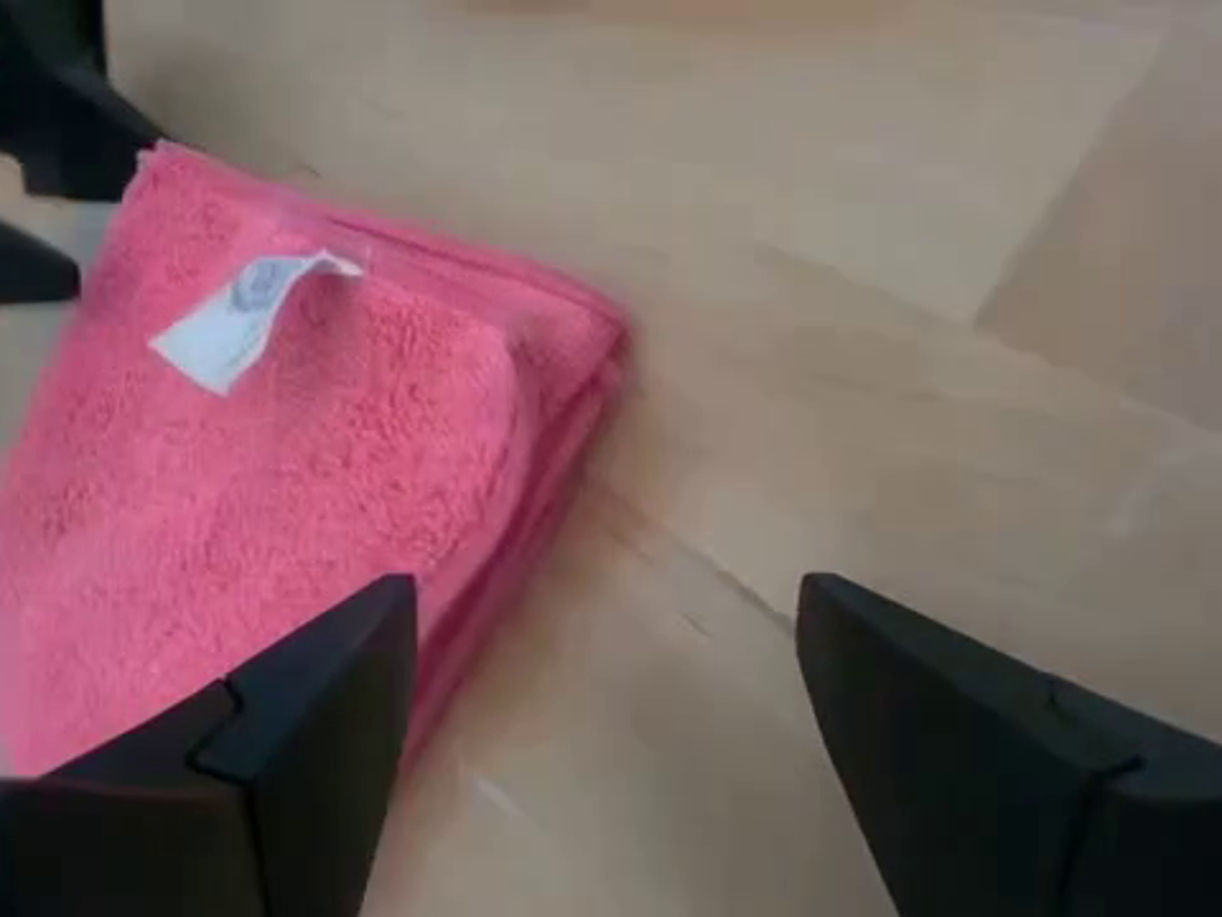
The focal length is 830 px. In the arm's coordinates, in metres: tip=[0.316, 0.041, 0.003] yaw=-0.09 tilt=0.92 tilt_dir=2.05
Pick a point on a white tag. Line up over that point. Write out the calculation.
White tag: pixel (248, 306)
Where the gripper would land: (681, 622)
Gap right in the picture ≈ -0.085 m
Gap up in the picture ≈ 0.072 m
Picture right, in the arm's axes = (cos(yaw), sin(yaw)) = (cos(-0.09), sin(-0.09)) = (0.996, -0.090)
Picture up, in the arm's axes = (-sin(yaw), cos(yaw)) = (0.090, 0.996)
Move = gap right · picture right + gap up · picture up = -0.085 · (0.996, -0.090) + 0.072 · (0.090, 0.996) = (-0.078, 0.079) m
New position = tip + move = (0.316, 0.041) + (-0.078, 0.079) = (0.238, 0.120) m
Distance to move = √((-0.078)² + 0.079²) = 0.111 m
Already lined up (within 0.02 m)? 0.111 ≥ 0.02, so no
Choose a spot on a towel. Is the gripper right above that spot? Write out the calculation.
Towel: pixel (304, 459)
Where the gripper would land: (681, 622)
Gap right in the picture ≈ -0.076 m
Gap up in the picture ≈ 0.038 m
Picture right, in the arm's axes = (cos(yaw), sin(yaw)) = (cos(-0.09), sin(-0.09)) = (0.996, -0.090)
Picture up, in the arm's axes = (-sin(yaw), cos(yaw)) = (0.090, 0.996)
Move = gap right · picture right + gap up · picture up = -0.076 · (0.996, -0.090) + 0.038 · (0.090, 0.996) = (-0.072, 0.045) m
New position = tip + move = (0.316, 0.041) + (-0.072, 0.045) = (0.244, 0.086) m
Distance to move = √((-0.072)² + 0.045²) = 0.085 m
Lined up (within 0.02 m)? 0.085 ≥ 0.02, so no
